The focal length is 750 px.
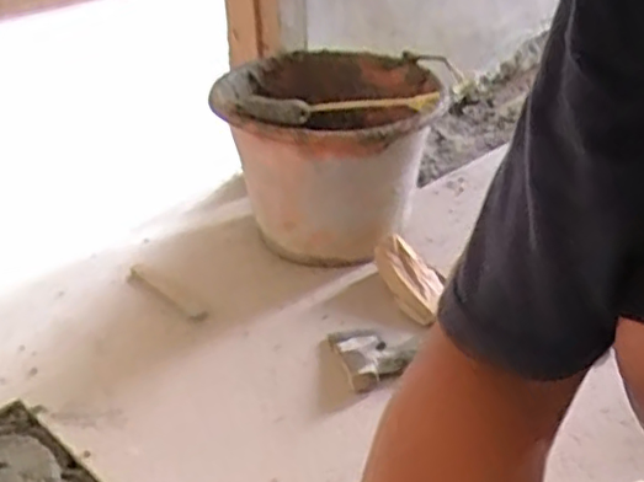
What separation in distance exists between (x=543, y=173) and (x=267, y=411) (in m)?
0.465

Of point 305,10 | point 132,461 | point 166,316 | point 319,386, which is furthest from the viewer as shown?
point 305,10

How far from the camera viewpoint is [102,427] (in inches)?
26.74

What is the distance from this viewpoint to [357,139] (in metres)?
0.748

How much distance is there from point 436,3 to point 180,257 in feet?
1.901

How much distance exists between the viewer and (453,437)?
312 mm

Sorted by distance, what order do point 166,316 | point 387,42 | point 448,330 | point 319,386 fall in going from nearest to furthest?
point 448,330
point 319,386
point 166,316
point 387,42

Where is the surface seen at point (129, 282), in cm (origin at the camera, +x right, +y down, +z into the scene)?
(-21.9, 4.7, 87.0)

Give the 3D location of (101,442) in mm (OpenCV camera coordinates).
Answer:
(-191, 175, 664)

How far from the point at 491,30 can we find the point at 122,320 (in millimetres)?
842

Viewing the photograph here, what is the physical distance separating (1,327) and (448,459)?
617mm

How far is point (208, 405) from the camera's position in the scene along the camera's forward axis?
0.686m

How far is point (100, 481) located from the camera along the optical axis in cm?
63.6

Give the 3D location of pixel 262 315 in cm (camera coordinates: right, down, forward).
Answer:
(-6.3, 8.0, 80.8)

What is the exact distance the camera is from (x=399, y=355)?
28.24 inches

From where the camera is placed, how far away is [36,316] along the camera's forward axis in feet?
2.694

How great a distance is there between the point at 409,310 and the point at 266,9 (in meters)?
0.448

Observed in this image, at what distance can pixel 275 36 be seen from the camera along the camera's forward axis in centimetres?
97.5

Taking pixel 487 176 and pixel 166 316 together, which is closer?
pixel 166 316

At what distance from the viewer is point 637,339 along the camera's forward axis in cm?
25.9

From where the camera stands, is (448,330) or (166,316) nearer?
(448,330)

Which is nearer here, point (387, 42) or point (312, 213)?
point (312, 213)

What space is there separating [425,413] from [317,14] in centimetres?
76.0
